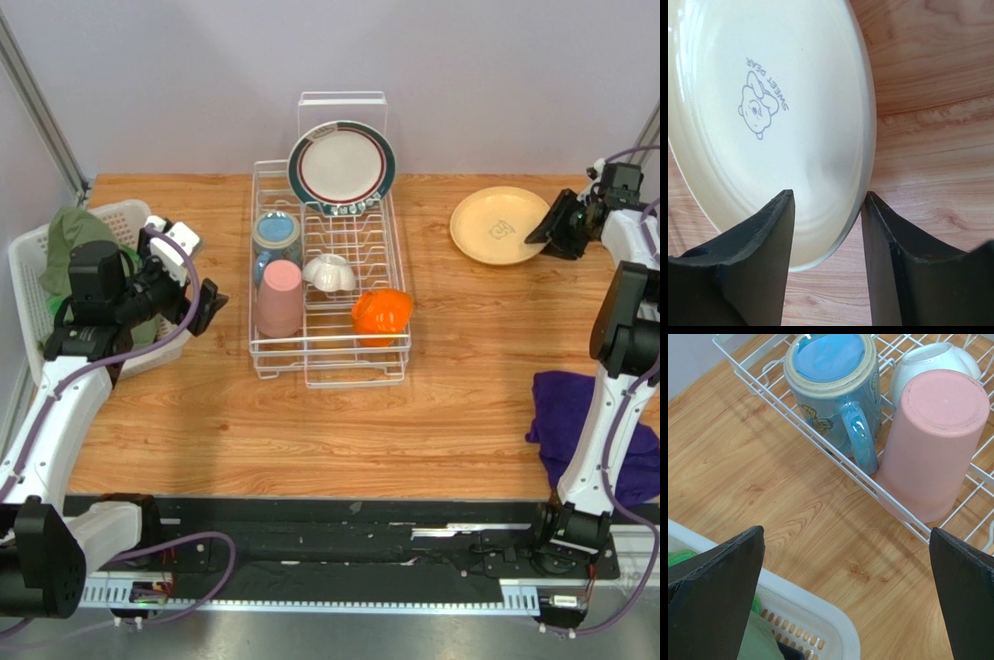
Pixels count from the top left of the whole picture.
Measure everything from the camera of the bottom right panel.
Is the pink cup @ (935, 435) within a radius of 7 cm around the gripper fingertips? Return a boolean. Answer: false
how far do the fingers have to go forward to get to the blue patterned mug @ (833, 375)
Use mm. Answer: Close to 155 mm.
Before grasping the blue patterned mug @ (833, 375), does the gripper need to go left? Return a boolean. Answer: true
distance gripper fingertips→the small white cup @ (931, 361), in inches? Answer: Around 8.9 in, I'd say.
